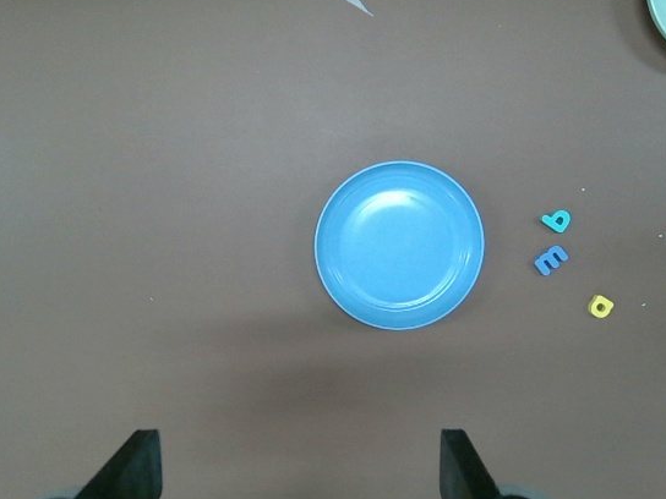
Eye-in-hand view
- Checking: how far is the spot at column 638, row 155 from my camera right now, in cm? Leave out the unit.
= 56.9
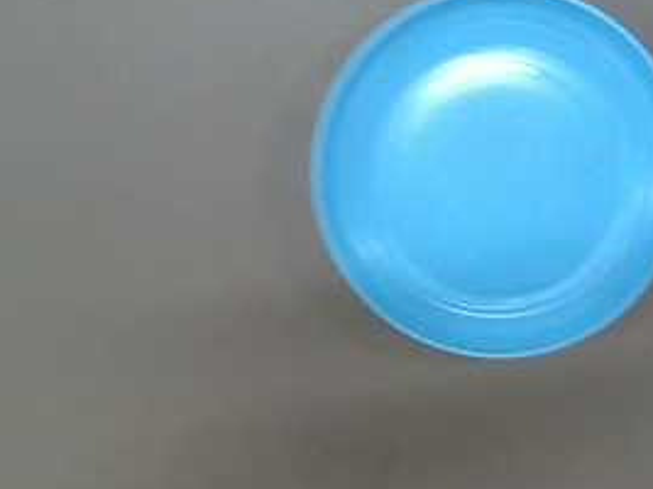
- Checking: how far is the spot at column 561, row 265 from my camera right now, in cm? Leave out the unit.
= 51.4
